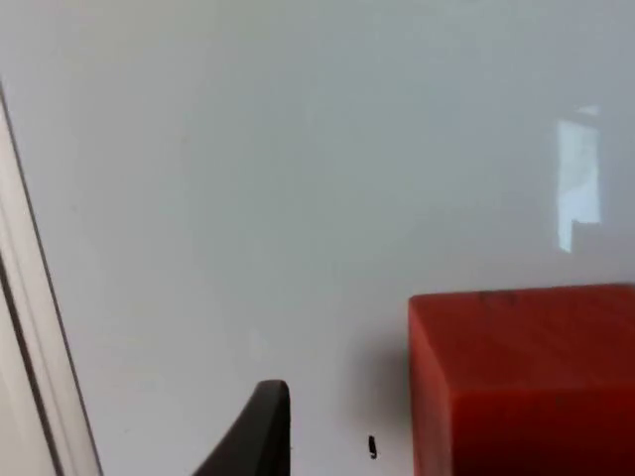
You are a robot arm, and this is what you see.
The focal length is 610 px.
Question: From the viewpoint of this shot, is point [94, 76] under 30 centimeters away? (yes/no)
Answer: yes

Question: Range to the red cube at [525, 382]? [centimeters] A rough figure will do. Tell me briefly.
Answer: About 10 centimeters from the camera.

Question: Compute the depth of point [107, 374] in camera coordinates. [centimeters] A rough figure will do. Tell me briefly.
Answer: Roughly 15 centimeters.

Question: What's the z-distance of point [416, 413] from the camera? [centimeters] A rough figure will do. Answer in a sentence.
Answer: The camera is 14 centimeters from point [416, 413].

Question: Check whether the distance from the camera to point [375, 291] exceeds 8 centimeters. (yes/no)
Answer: yes

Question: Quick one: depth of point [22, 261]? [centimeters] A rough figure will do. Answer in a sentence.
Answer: I'd estimate 15 centimeters.

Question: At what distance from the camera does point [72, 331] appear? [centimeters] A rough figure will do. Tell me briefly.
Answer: Roughly 15 centimeters.

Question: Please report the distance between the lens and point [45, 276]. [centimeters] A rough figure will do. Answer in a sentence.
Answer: That's 15 centimeters.

